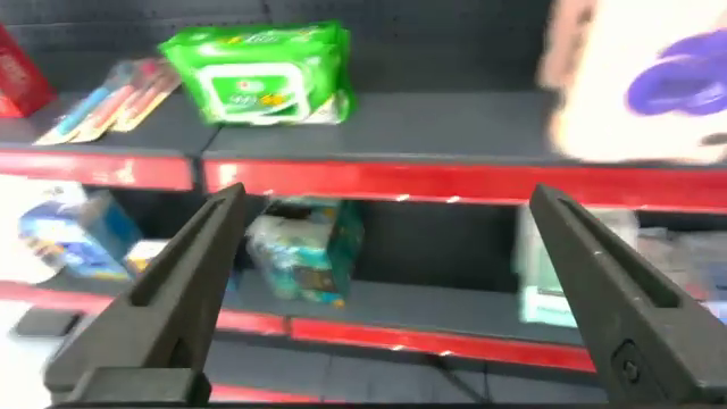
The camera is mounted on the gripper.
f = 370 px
1. What's the range from the camera to the green wipes pack near x=256, y=71? (Unit: inches)
15.6
2. Which is nearer in depth, the point at x=624, y=186 or the toilet paper pack near x=648, y=80?
toilet paper pack near x=648, y=80
3. I'd like the distance from the camera to the point at x=628, y=369. (Unit: inches)
3.1
4. Along the viewing direction, how far away is the point at x=444, y=284? (Unit: inches)
28.6
5. How far does the toilet paper pack near x=648, y=80 sit from the green wipes pack near x=256, y=71? (Unit: inches)
14.1
6. How far does the camera sit from the point at x=293, y=175? (Unit: inches)
16.2
7. Is the gap between the camera and the point at x=510, y=390 smaller than 80 inches? (Y/N)
Y
8. The point at x=184, y=102 or the point at x=474, y=389, farther from camera?
point at x=474, y=389
